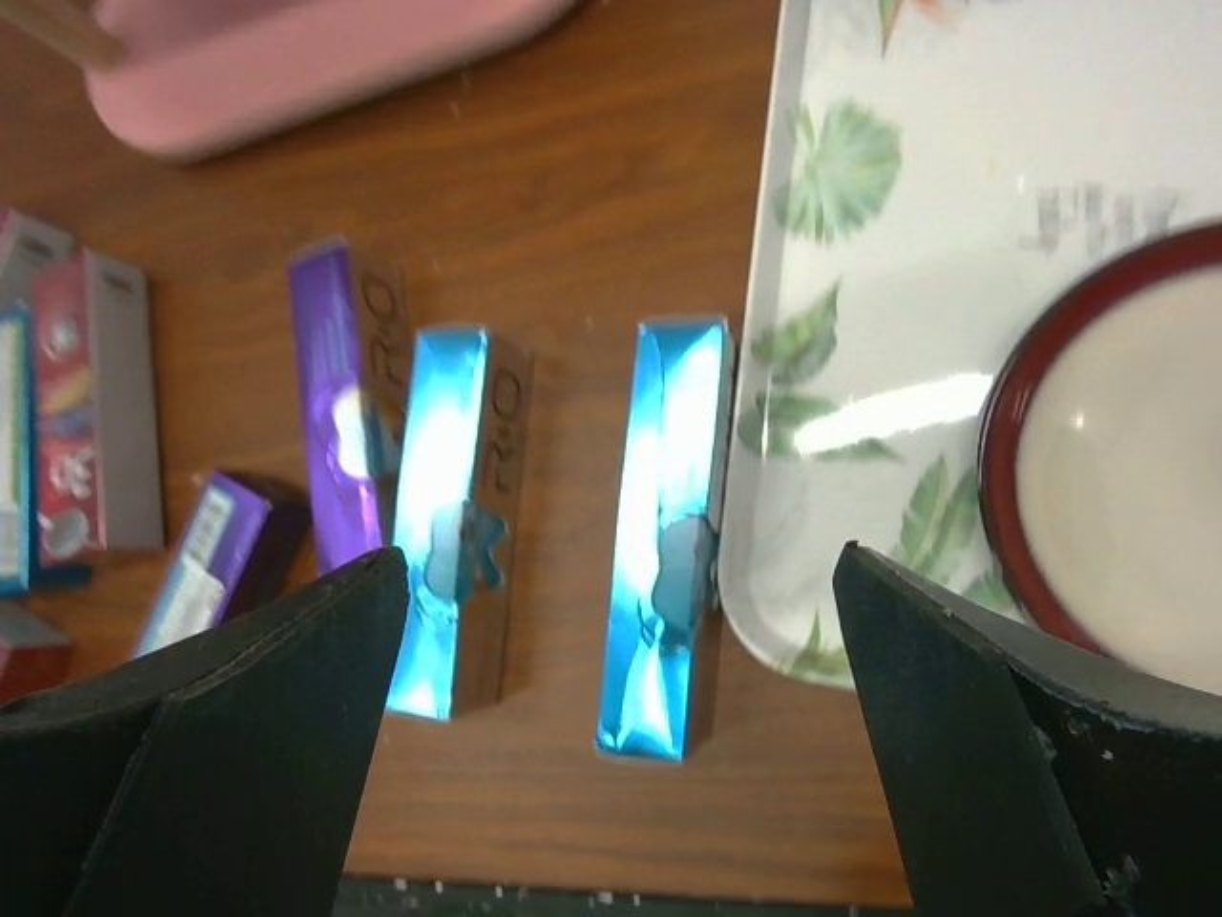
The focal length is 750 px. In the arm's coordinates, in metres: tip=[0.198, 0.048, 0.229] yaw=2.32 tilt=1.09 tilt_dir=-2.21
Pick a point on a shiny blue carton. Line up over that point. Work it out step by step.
Shiny blue carton: pixel (663, 621)
Going straight down, the gripper lands at: (777, 588)
Offset right in the image ≈ -0.042 m
Offset up in the image ≈ -0.014 m
Image right, in the arm's axes = (cos(yaw), sin(yaw)) = (cos(2.32), sin(2.32)) = (-0.681, 0.732)
Image up, in the arm's axes = (-sin(yaw), cos(yaw)) = (-0.732, -0.681)
Move = offset right × image right + offset up × image up = -0.042 × (-0.681, 0.732) + (-0.014) × (-0.732, -0.681) = (0.039, -0.021) m
Target = tip + move = (0.198, 0.048) + (0.039, -0.021) = (0.237, 0.027) m
Length of the move = √(0.039² + (-0.021)²) = 0.044 m
Lined up before moving (within 0.02 m)? 0.044 ≥ 0.02, so no
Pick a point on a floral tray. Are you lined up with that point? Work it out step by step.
Floral tray: pixel (965, 151)
Going straight down, the gripper lands at: (777, 588)
Offset right in the image ≈ 0.096 m
Offset up in the image ≈ 0.197 m
Image right, in the arm's axes = (cos(yaw), sin(yaw)) = (cos(2.32), sin(2.32)) = (-0.681, 0.732)
Image up, in the arm's axes = (-sin(yaw), cos(yaw)) = (-0.732, -0.681)
Move = offset right × image right + offset up × image up = 0.096 × (-0.681, 0.732) + 0.197 × (-0.732, -0.681) = (-0.210, -0.064) m
Target = tip + move = (0.198, 0.048) + (-0.210, -0.064) = (-0.012, -0.016) m
Length of the move = √((-0.210)² + (-0.064)²) = 0.220 m
Lined up (within 0.02 m)? 0.220 ≥ 0.02, so no
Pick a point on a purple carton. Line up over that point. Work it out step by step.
Purple carton: pixel (350, 314)
Going straight down, the gripper lands at: (777, 588)
Offset right in the image ≈ -0.208 m
Offset up in the image ≈ 0.143 m
Image right, in the arm's axes = (cos(yaw), sin(yaw)) = (cos(2.32), sin(2.32)) = (-0.681, 0.732)
Image up, in the arm's axes = (-sin(yaw), cos(yaw)) = (-0.732, -0.681)
Move = offset right × image right + offset up × image up = -0.208 × (-0.681, 0.732) + 0.143 × (-0.732, -0.681) = (0.037, -0.250) m
Target = tip + move = (0.198, 0.048) + (0.037, -0.250) = (0.235, -0.202) m
Length of the move = √(0.037² + (-0.250)²) = 0.253 m
Lined up before moving (within 0.02 m)? 0.253 ≥ 0.02, so no
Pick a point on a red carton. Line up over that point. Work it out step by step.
Red carton: pixel (100, 469)
Going straight down, the gripper lands at: (777, 588)
Offset right in the image ≈ -0.391 m
Offset up in the image ≈ 0.074 m
Image right, in the arm's axes = (cos(yaw), sin(yaw)) = (cos(2.32), sin(2.32)) = (-0.681, 0.732)
Image up, in the arm's axes = (-sin(yaw), cos(yaw)) = (-0.732, -0.681)
Move = offset right × image right + offset up × image up = -0.391 × (-0.681, 0.732) + 0.074 × (-0.732, -0.681) = (0.212, -0.337) m
Target = tip + move = (0.198, 0.048) + (0.212, -0.337) = (0.410, -0.289) m
Length of the move = √(0.212² + (-0.337)²) = 0.398 m
Lined up before moving (within 0.02 m)? 0.398 ≥ 0.02, so no
